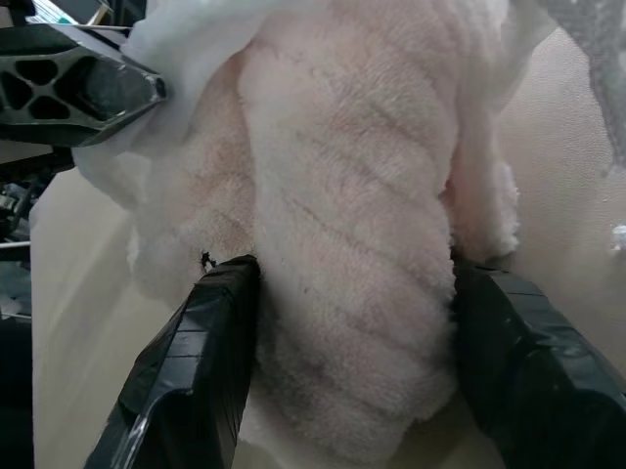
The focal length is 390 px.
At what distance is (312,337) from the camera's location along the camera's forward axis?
76mm

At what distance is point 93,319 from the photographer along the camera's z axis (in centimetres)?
24.1

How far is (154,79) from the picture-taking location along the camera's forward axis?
9.1cm

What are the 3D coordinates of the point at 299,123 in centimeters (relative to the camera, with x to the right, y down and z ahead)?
(-0.2, -2.2, 7.6)

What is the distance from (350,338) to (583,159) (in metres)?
0.074

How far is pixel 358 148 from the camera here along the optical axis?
0.072 meters

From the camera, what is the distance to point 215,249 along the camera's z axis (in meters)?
0.104

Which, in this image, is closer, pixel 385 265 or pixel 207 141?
pixel 385 265

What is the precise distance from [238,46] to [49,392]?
9.79 inches

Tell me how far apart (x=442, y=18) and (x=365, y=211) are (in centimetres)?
3.8

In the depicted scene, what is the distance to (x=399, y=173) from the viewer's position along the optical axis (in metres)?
0.072

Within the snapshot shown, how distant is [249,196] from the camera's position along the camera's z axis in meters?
0.095

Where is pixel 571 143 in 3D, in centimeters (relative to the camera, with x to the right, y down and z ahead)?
(6.7, -2.3, 9.6)

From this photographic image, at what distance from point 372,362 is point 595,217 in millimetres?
62

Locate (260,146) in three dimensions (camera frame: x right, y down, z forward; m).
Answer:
(-0.010, -0.019, 0.083)

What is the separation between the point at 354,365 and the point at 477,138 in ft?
0.178

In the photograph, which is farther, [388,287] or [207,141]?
[207,141]

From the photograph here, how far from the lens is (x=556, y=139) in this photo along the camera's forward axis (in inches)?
3.89

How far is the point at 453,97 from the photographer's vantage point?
0.248 ft
